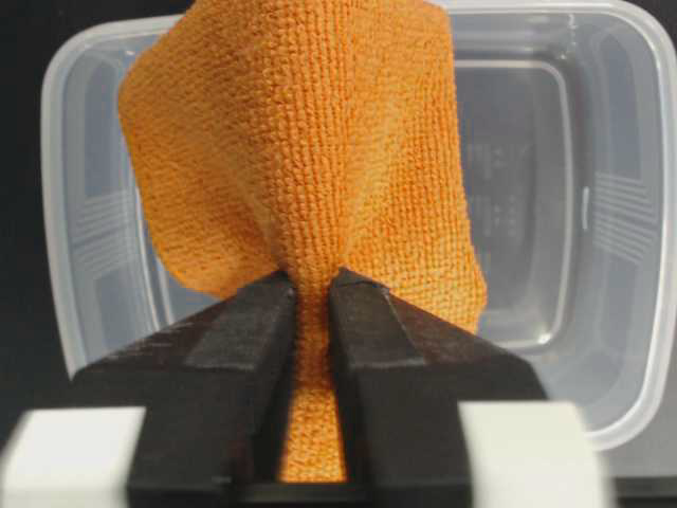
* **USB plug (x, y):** USB plug not found
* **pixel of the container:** (625, 212)
